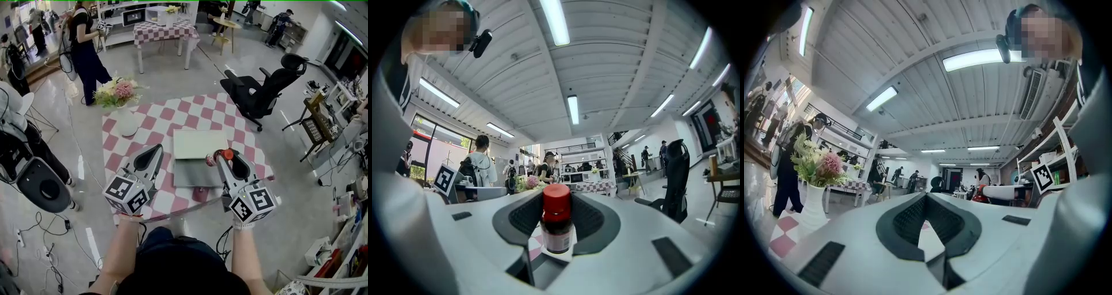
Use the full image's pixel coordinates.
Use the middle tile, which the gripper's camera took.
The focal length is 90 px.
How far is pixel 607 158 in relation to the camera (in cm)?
336.0

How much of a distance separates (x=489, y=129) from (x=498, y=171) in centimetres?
198.7

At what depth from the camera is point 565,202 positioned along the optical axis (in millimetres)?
89

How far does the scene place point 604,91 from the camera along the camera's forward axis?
74.23 inches

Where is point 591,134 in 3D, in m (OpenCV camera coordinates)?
(1.713, -0.519, 3.913)

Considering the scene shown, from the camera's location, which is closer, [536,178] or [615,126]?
[536,178]

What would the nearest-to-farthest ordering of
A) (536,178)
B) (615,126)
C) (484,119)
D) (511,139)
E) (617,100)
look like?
(536,178) → (617,100) → (484,119) → (615,126) → (511,139)

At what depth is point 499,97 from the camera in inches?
72.38

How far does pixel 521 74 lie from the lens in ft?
4.52

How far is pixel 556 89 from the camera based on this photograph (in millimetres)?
1652

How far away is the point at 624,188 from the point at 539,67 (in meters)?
4.88

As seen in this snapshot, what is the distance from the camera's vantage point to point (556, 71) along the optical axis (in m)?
1.43

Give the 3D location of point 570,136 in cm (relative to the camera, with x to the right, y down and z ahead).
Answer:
(73.2, -42.5, 420.1)

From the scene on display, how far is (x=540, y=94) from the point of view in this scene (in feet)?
6.49

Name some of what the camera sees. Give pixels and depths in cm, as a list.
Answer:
- red cap [556,197]: 8.6 cm

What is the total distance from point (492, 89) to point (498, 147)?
3.56 m

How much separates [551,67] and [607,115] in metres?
2.70

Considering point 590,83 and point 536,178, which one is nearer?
point 536,178
